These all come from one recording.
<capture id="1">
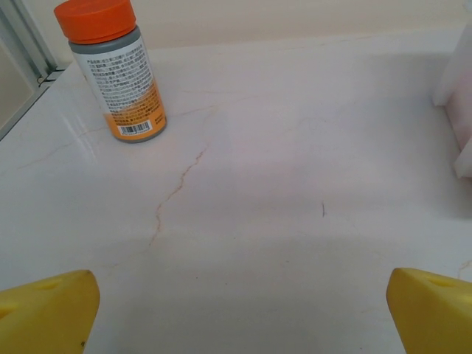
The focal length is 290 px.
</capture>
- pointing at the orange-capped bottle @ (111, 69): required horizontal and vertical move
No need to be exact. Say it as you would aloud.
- Left: nine centimetres / up: five centimetres.
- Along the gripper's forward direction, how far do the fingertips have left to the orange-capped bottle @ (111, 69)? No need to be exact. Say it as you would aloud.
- Fifteen centimetres.
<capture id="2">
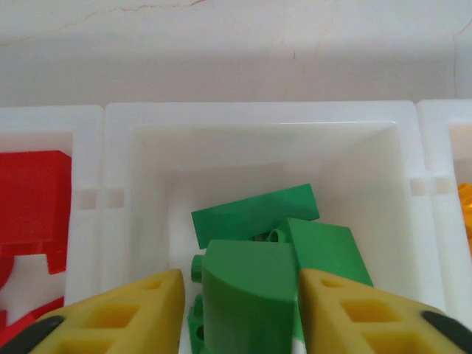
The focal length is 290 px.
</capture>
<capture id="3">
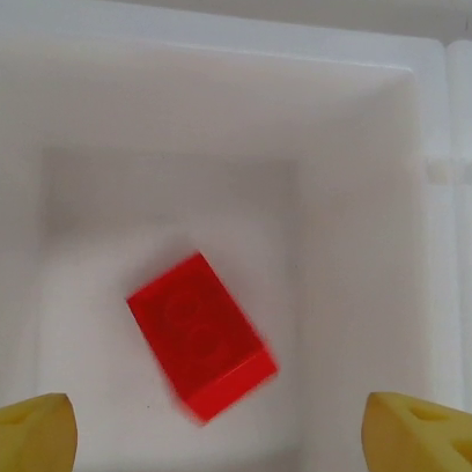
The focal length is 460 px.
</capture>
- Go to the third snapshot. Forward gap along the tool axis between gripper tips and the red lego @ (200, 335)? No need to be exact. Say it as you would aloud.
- Five centimetres.
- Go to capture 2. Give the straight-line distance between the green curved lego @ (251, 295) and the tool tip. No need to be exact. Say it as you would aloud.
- One centimetre.
